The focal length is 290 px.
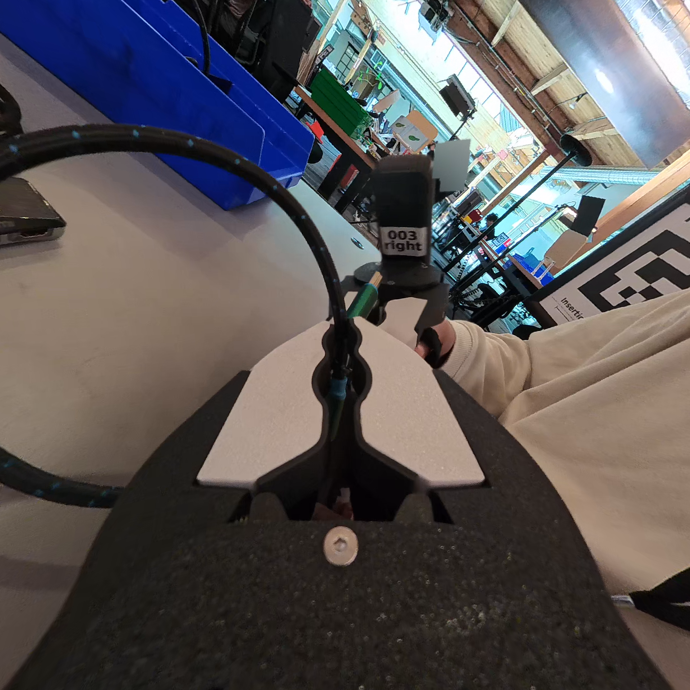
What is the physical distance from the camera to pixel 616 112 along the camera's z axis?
9.947 feet

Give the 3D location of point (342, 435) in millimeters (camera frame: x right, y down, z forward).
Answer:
(-2, 74, 235)

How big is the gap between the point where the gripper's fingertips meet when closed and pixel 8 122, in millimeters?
274

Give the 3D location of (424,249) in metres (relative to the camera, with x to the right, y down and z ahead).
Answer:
(0.069, -0.083, 0.250)

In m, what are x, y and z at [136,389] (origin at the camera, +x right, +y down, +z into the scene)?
(-0.119, 0.026, 0.166)

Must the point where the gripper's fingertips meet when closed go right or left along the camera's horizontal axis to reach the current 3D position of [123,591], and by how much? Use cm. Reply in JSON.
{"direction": "left", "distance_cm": 3.2}

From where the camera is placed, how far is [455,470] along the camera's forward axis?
0.065 metres

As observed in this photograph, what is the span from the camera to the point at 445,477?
6.4 centimetres

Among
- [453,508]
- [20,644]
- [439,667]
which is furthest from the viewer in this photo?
[20,644]

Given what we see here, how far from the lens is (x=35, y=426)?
0.130 meters

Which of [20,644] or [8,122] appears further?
[8,122]

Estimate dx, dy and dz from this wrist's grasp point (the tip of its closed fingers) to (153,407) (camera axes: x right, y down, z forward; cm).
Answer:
(-10.8, 4.5, 2.3)

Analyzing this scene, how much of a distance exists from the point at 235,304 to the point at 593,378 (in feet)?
1.171

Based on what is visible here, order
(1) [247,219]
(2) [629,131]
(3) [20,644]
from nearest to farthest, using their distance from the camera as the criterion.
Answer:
(3) [20,644]
(1) [247,219]
(2) [629,131]

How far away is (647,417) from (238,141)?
0.443 m

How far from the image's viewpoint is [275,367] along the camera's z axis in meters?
0.096

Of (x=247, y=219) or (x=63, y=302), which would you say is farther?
(x=247, y=219)

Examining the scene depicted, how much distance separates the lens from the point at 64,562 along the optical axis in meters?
0.112

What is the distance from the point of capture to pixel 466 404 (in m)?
0.082

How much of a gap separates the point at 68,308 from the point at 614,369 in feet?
1.445

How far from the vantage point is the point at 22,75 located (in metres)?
0.267

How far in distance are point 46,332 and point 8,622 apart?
12.4cm

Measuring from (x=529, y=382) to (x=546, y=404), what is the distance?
0.174ft

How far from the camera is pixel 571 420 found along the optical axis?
27.2 cm

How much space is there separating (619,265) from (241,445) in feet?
2.426

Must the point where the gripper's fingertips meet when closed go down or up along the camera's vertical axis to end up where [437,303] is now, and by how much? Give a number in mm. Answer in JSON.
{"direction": "up", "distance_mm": 20}

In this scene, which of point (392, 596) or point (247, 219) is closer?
point (392, 596)
